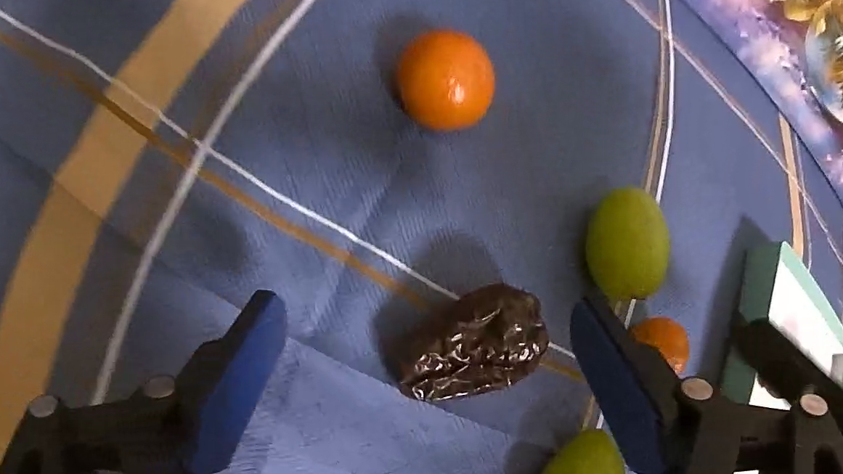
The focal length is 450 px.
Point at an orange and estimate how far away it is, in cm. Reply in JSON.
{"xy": [445, 79], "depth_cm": 15.3}
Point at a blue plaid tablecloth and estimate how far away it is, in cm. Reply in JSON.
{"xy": [54, 99], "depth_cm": 11.8}
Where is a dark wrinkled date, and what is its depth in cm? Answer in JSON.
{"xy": [473, 342], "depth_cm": 13.6}
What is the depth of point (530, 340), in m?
0.140
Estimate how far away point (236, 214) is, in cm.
13.8
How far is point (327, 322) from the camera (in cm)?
14.1
